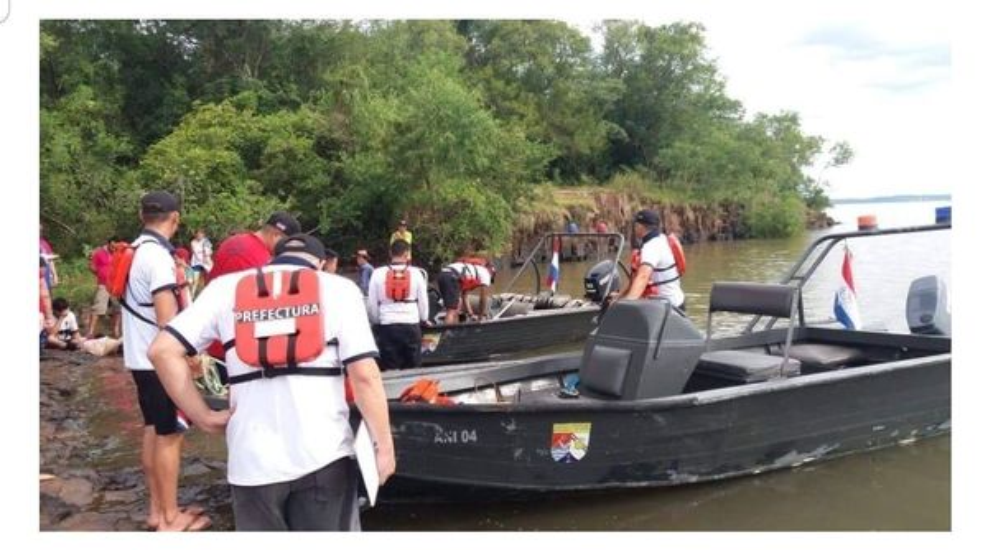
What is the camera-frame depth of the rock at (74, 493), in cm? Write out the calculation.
Opposite edges: (58, 495), (95, 495)
Actual span across the view ≈ 22.1 cm
Apparent span = 95 − 58 = 37 px
Focal length ≈ 790 px
Distance from the camera = focal length × actual span / apparent span = 790 × 22.1 / 37 = 471.9 cm
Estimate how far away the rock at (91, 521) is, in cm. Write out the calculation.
Opposite edges: (60, 522), (118, 521)
Actual span across the view ≈ 31.2 cm
Apparent span = √((118 − 60)² + (522 − 521)²) = 58 px
Distance from the camera = focal length × actual span / apparent span = 790 × 31.2 / 58 = 425.0 cm
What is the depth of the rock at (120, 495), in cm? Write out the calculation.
Opposite edges: (102, 496), (138, 496)
Actual span across the view ≈ 21.9 cm
Apparent span = 138 − 102 = 36 px
Distance from the camera = focal length × actual span / apparent span = 790 × 21.9 / 36 = 480.6 cm
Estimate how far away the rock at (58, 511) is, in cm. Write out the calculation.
Opposite edges: (44, 493), (44, 530)
Actual span across the view ≈ 21.1 cm
Apparent span = 530 − 493 = 37 px
Distance from the camera = focal length × actual span / apparent span = 790 × 21.1 / 37 = 450.5 cm
